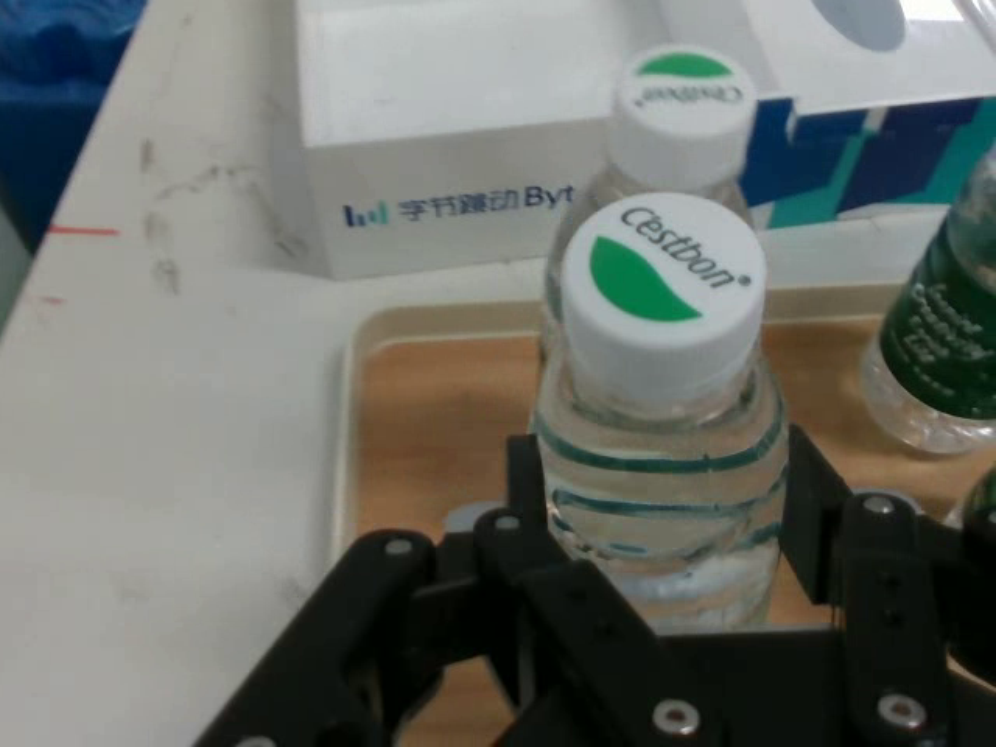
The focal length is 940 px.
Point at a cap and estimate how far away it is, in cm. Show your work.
Position in the image: (687, 100)
Opposite edges: (614, 104), (751, 133)
Size in pixels = √((751 − 614)² + (133 − 104)²) = 140 px
True size ≈ 3.1 cm
Depth = focal length × true size ÷ size in pixels = 940 × 3.1 ÷ 140 = 20.8 cm
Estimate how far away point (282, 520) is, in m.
0.35
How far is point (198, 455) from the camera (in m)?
0.37
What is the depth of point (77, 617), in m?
0.33
